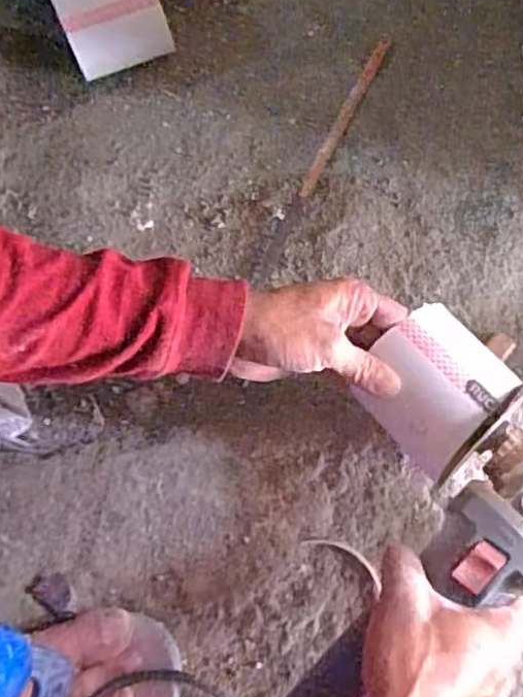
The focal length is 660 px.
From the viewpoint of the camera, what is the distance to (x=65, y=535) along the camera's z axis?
51.5cm

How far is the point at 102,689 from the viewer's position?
45.8 centimetres

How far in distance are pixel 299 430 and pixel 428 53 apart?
421 millimetres

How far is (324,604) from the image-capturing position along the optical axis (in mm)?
477

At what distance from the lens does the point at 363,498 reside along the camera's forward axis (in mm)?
490

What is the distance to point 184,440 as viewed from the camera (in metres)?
0.525

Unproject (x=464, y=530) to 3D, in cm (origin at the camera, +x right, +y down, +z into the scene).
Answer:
(12.2, 10.6, 39.0)

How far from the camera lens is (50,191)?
653mm

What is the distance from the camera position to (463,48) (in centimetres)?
63.9

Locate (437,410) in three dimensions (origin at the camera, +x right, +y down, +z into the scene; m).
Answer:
(0.113, 0.038, 0.409)

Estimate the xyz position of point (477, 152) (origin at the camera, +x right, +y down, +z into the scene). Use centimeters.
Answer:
(21.0, -19.3, 59.6)

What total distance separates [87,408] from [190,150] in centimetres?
25.5

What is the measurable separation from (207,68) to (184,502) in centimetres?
43.1

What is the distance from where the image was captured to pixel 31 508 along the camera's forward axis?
524 millimetres

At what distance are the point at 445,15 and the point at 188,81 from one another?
0.937 feet

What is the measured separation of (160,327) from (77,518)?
0.191 meters

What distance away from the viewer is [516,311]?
1.809 feet

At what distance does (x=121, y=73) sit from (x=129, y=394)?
1.078 ft
